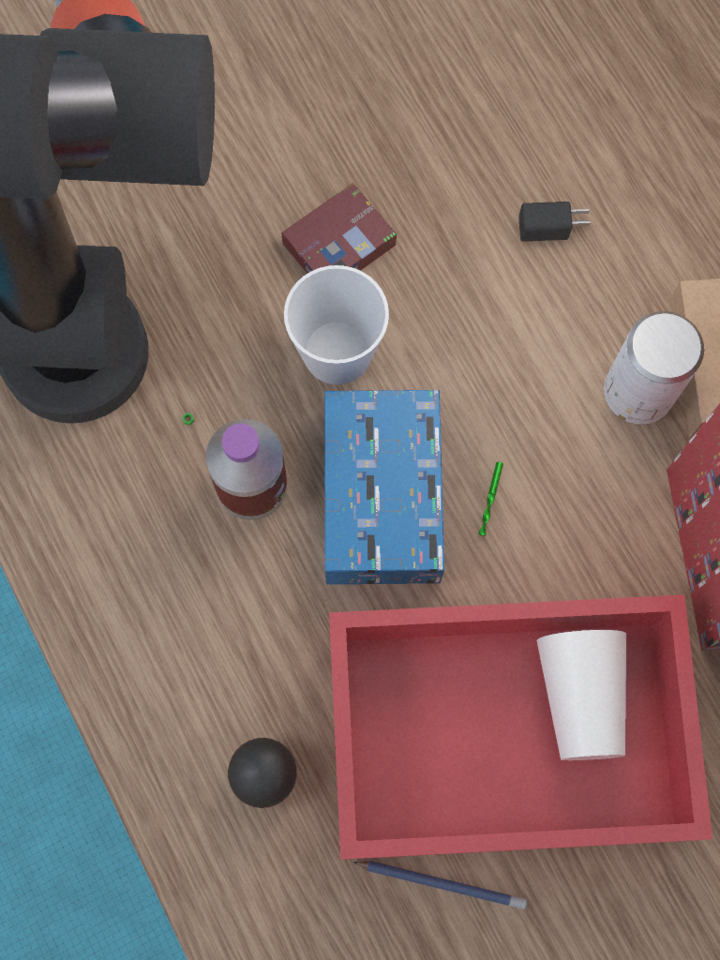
Prompt: In three-dimensional space, how far apart are the cup at column 586, row 692 and the bottle at column 247, row 469? Tell me briefly.
Response: It's about 0.34 m.

Prompt: What depth does the camera see the cup at column 586, row 692 at? Tell me briefly.
Response: The depth is 1.16 m.

Prompt: Work out how far the box at column 382, row 487 is from the camera's viewpoint. Tell me briefly.
Response: The camera is 1.22 m from the box at column 382, row 487.

Prompt: How much further from the lens than the surface at column 6, row 43 is the surface at column 263, row 98? Tell me briefly.
Response: That's about 0.49 m.

Prompt: If I'm looking through this camera, how far away is the surface at column 511, row 652? Tell me briefly.
Response: Around 1.24 m.

